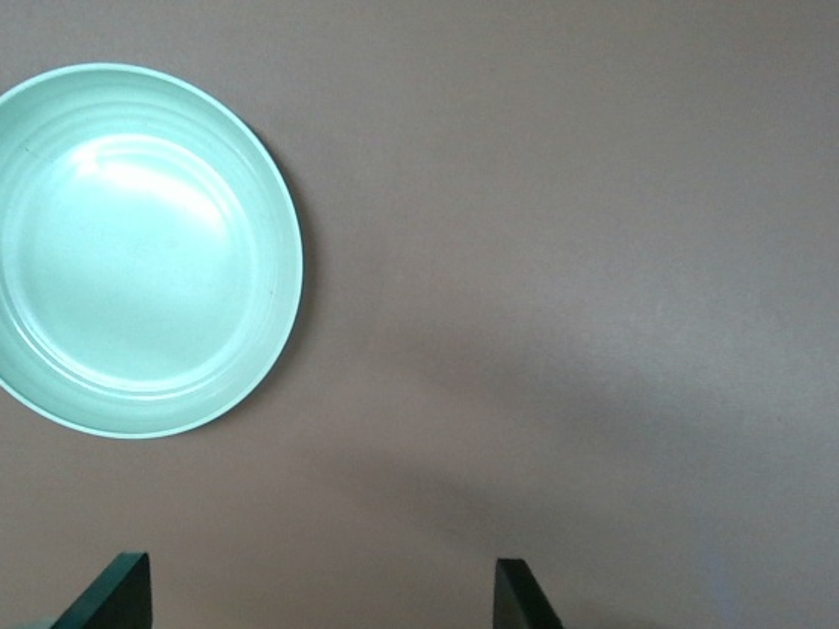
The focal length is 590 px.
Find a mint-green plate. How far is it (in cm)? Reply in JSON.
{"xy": [118, 241], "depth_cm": 33.2}
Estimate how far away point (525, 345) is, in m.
0.349
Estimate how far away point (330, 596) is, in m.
0.384
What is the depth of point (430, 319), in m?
0.346
